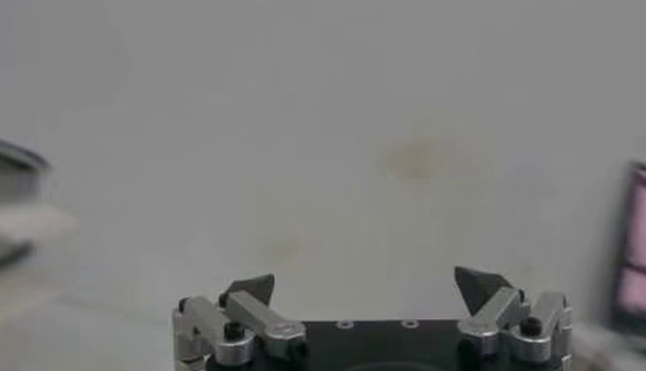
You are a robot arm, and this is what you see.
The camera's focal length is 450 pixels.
the surface at x=552, y=227 observed depth = 686mm.
distance from the surface at x=332, y=2 to the surface at x=376, y=272 = 404mm.
range to the surface at x=332, y=2 = 651mm.
the surface at x=395, y=98 depth estimate = 663mm.
the surface at x=376, y=272 depth estimate = 675mm.
